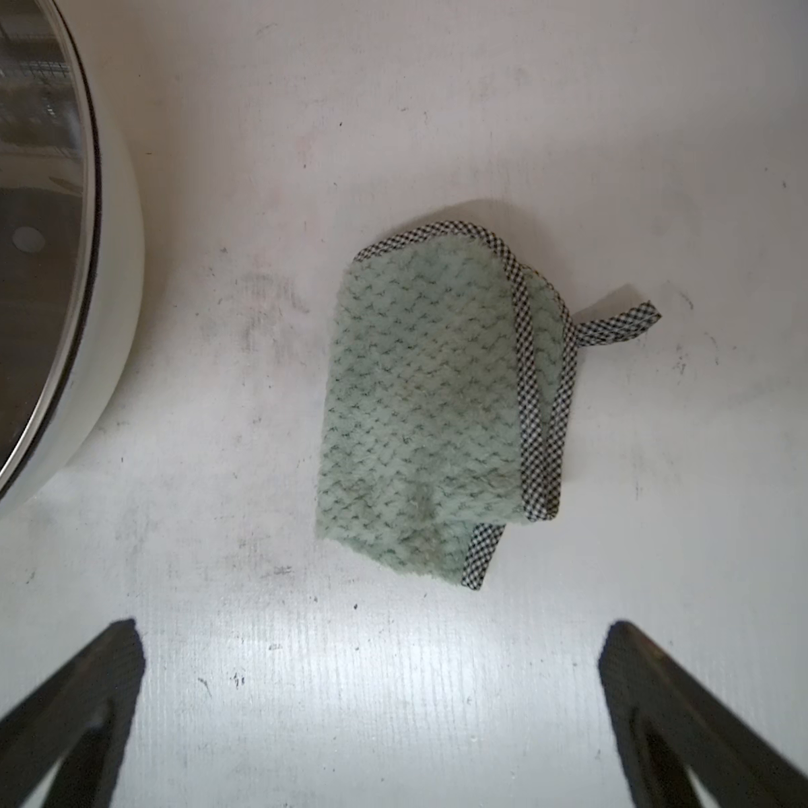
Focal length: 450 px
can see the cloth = Y
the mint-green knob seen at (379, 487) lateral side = not in view
